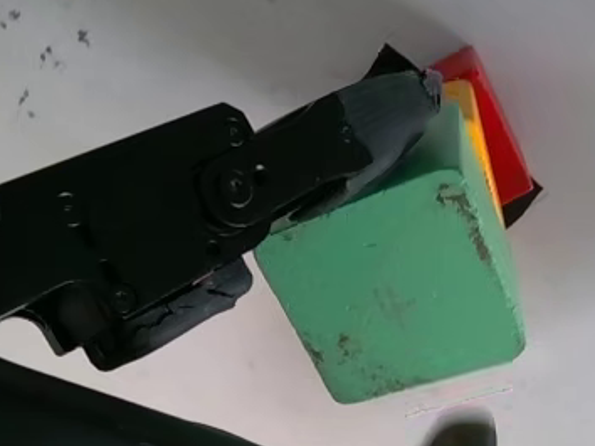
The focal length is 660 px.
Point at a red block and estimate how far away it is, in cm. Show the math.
Position in the image: (463, 64)
Endpoints: (452, 54), (523, 195)
Apparent size = √((523 - 452)² + (195 - 54)²) = 158 px
Physical size ≈ 5.8 cm
Depth = focal length · physical size / apparent size = 660 · 5.8 / 158 = 24.2 cm
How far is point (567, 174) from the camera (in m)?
0.270
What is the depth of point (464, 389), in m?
0.337
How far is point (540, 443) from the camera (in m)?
0.346
